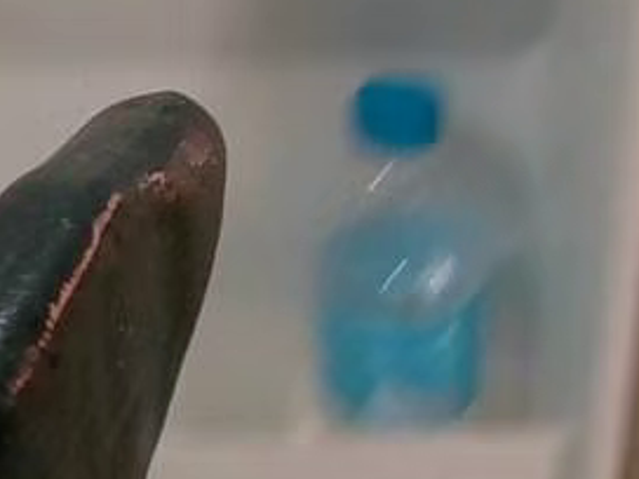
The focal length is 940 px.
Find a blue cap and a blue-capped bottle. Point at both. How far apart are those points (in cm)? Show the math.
Blue cap: at (398, 106), depth ≈ 30.3 cm
Blue-capped bottle: at (409, 245), depth ≈ 32.4 cm
Gap in the image plane ≈ 4.8 cm
Depth gap = 32.4 − 30.3 = 2.1 cm
Total distance = √(gap in the image plane² + depth gap²) = √(4.8² + 2.1²) = 5.2 cm
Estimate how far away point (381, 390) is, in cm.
33.3
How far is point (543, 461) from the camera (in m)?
0.321
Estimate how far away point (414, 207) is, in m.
0.323
